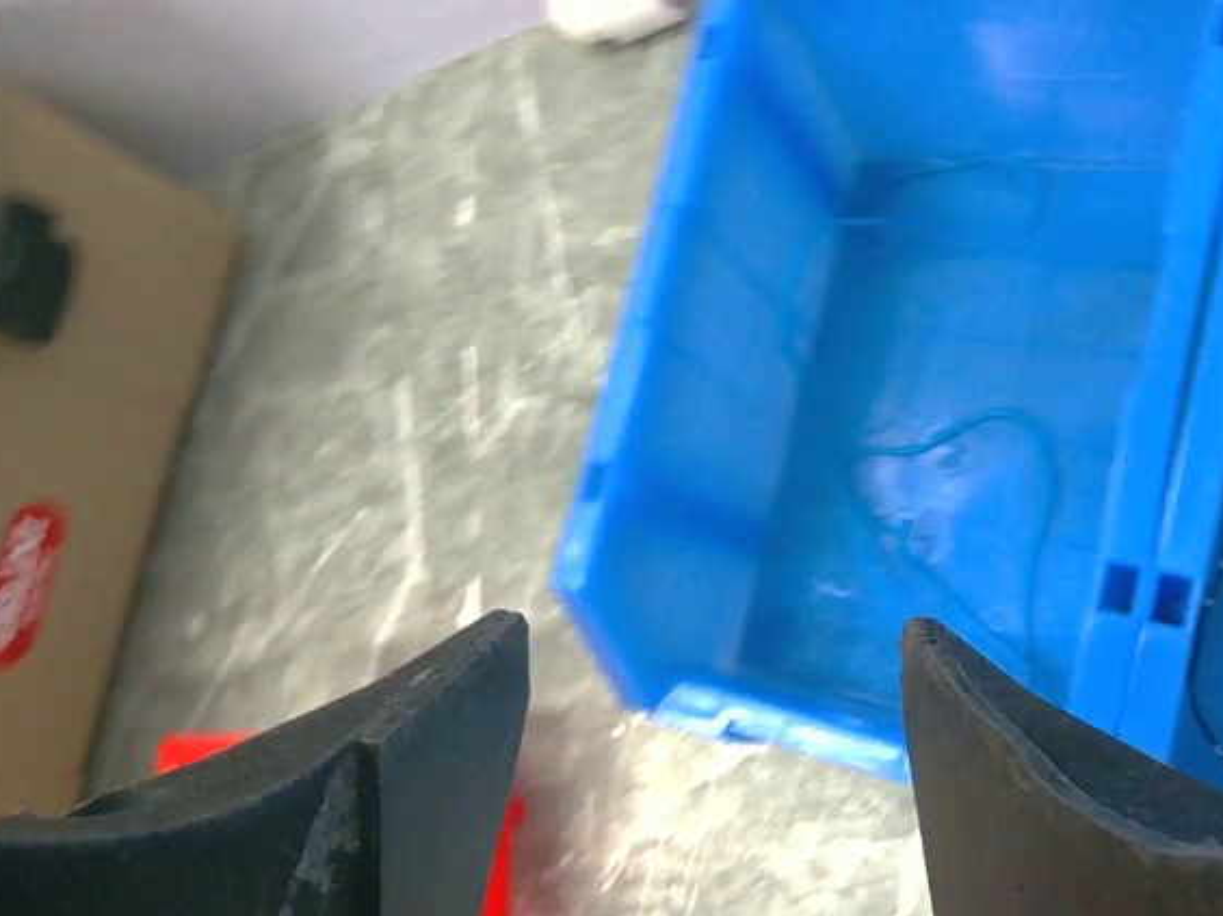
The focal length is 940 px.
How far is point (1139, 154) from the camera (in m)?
0.317
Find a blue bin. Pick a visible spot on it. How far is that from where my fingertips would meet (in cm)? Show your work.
Where the fingertips would meet: pixel (709, 633), depth ≈ 14.9 cm
Blue bin: pixel (910, 323), depth ≈ 35.4 cm
Ahead = object depth - fingertip depth = 35.4 - 14.9 = 20.5 cm
Right of the fingertips ≈ 6.7 cm
Down from the fingertips ≈ -9.1 cm
Total distance = √(ahead² + right² + down²) = √(20.5² + 6.7² + (-9.1)²) = 23.4 cm
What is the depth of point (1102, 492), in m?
0.315
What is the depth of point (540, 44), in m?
0.458
